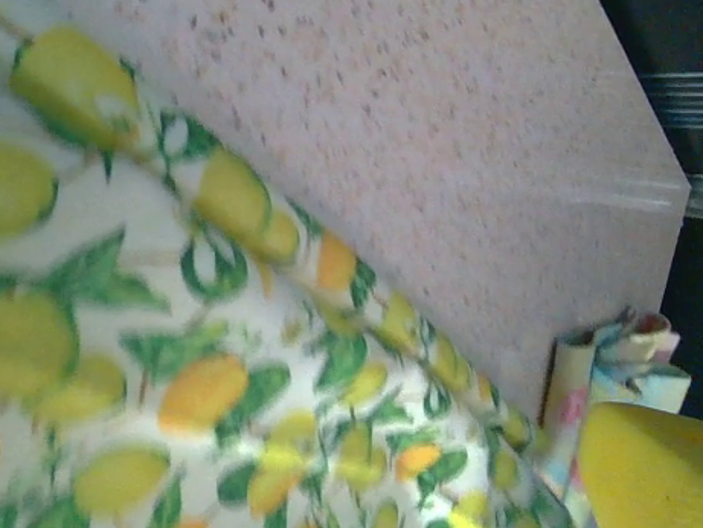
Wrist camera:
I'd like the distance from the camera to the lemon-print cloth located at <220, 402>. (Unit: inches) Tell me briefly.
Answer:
Maybe 5.7 in.
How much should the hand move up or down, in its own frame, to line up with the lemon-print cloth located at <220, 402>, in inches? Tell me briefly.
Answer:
It's 1.3 in down in the gripper's frame.
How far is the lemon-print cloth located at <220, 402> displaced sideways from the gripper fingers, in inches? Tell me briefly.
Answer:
Maybe 0.6 in left.
